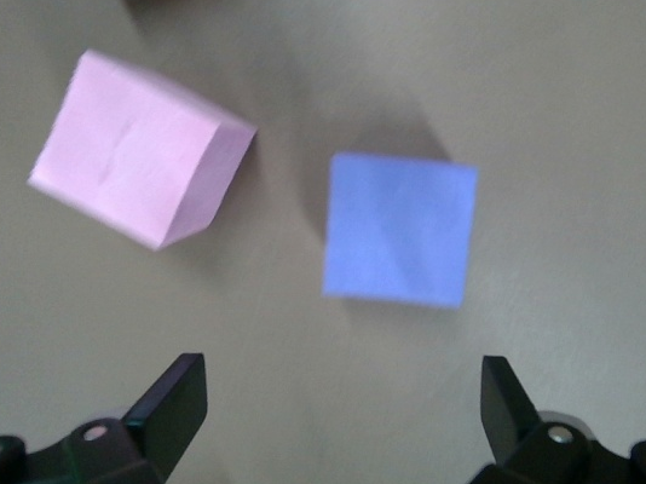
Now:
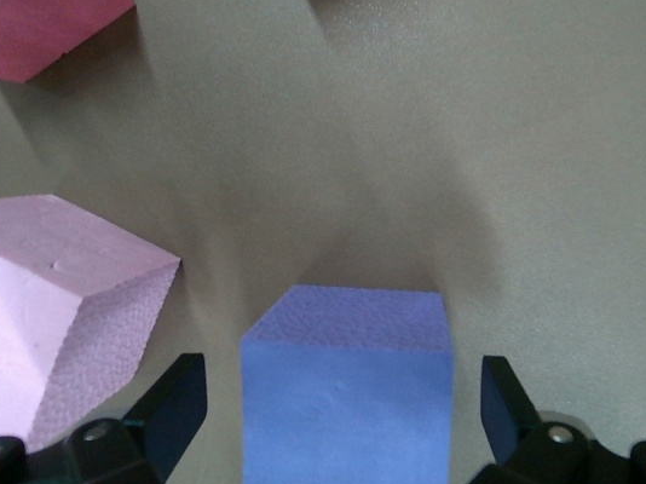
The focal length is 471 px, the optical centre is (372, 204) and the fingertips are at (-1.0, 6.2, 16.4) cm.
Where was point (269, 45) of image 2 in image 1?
out of view
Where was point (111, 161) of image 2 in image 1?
[205, 49]
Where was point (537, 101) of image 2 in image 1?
[532, 23]
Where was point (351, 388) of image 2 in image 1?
[405, 193]
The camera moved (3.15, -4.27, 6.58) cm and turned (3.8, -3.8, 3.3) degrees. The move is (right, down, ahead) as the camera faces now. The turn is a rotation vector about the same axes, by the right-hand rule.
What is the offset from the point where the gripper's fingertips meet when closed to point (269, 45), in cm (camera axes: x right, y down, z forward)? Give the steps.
Same point in image 1: out of view, so can't triangulate
Estimated depth ≈ 18.3 cm
Right of the camera = (x − centre x) × depth ÷ focal length = (269 − 372) × 18.3 ÷ 471 = -4.0 cm
Down from the camera = (y − centre y) × depth ÷ focal length = (45 − 204) × 18.3 ÷ 471 = -6.2 cm
Offset = (right, down, depth) − fingertips = (-4.0, -6.2, 18.3) − (-1.0, 6.2, 16.4) = (-3.0, -12.4, 1.9) cm
Would the fingertips close on that exact spot? no
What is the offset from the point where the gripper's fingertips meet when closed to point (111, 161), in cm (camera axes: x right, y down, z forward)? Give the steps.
Same point in image 1: (205, 49)
Lens distortion: small
With the camera's turn undone = (205, 49) rotated by (-3.8, 3.8, -3.3) degrees = (235, 94)
Parallax in x = 235 − 111 = 124 px
Pixels from centre = 235 − 372 = -137 px
Depth = (focal length × move right − pixels from centre × move ahead) ÷ parallax = (471 × 3.15 − (-137) × 6.58) ÷ 124 = (1483.65 − (-901.46)) ÷ 124 = 2385.11 ÷ 124 = 19.2 cm
Right of the camera ≈ -10.8 cm
Down from the camera ≈ -1.8 cm
Offset = (right, down, depth) − fingertips = (-10.8, -1.8, 19.2) − (-1.0, 6.2, 16.4) = (-9.8, -8.0, 2.8) cm
Would the fingertips close on that exact spot? no
